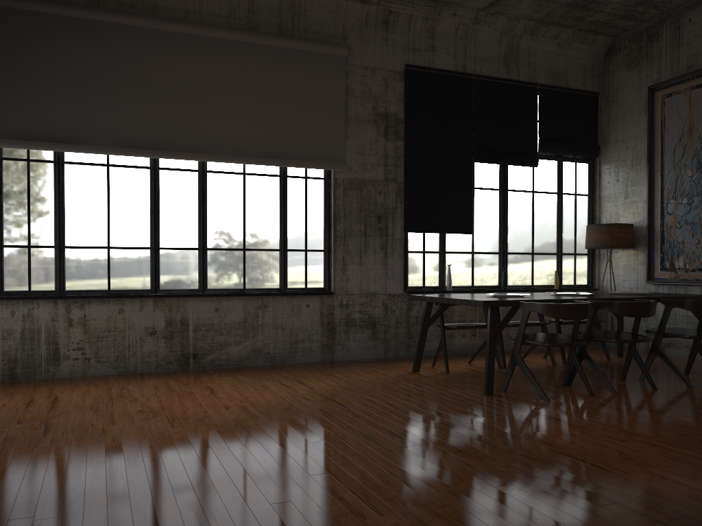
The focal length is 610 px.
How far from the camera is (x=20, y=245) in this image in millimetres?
7277

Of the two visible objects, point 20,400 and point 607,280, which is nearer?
point 20,400

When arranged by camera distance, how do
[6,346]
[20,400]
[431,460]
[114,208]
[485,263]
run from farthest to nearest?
[485,263] → [114,208] → [6,346] → [20,400] → [431,460]

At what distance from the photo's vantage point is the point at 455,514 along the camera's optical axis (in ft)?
10.8

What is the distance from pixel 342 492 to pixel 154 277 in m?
5.09

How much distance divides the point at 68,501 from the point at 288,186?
576 cm

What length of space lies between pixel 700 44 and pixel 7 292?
32.7 feet

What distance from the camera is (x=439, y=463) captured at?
415 cm

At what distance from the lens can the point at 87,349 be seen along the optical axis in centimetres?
749

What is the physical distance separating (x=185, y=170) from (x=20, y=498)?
17.3 feet

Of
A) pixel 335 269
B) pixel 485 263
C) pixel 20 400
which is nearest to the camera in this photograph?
pixel 20 400

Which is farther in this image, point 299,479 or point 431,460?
point 431,460

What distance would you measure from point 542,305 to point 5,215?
6.22m

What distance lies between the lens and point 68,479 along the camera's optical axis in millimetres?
3828

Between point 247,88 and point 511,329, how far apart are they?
18.2 feet

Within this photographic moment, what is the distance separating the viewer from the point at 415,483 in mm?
3750

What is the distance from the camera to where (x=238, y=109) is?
8.12 m

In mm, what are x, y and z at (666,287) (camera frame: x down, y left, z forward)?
(84, -4872, 9398)

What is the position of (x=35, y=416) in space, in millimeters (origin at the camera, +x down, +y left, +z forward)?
(1203, 2828, 5442)

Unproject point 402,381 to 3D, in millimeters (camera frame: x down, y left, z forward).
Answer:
(1172, -603, 7169)

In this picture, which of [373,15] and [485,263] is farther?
[485,263]

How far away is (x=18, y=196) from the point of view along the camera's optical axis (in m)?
7.26

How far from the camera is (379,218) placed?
8.99m
